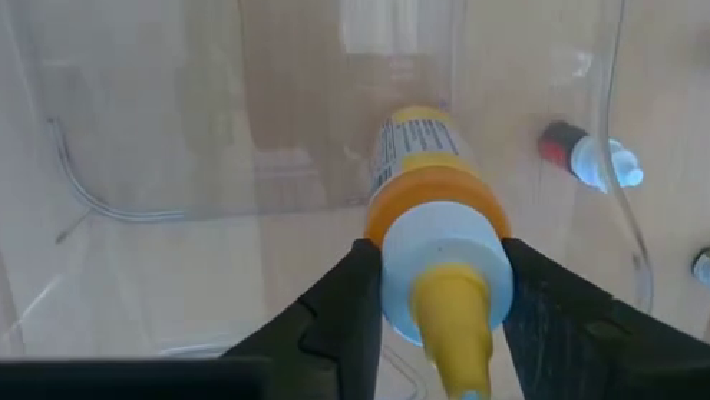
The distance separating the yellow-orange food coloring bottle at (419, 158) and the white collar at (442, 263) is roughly 3.8 cm.
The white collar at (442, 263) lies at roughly 8.8 cm from the camera.
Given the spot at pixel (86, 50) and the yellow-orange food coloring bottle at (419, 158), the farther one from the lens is the spot at pixel (86, 50).
